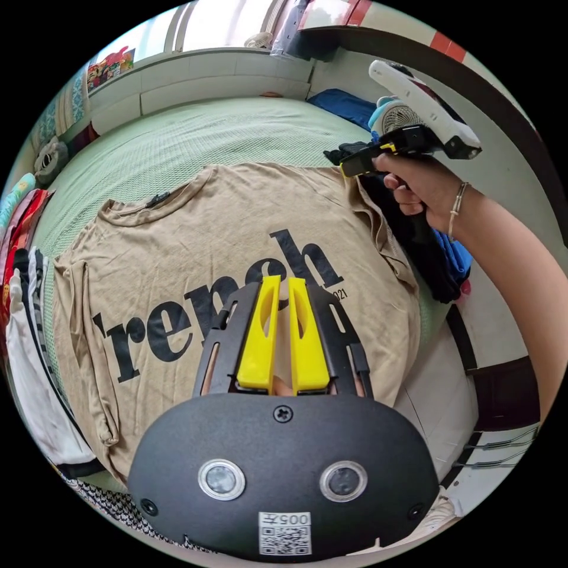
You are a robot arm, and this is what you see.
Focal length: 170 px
| 3D distance between point 170,232 and point 183,215 | 0.04 m. |
| point 256,259 depth (from camera) | 0.21 m. |
| point 194,151 range from camera | 0.27 m. |
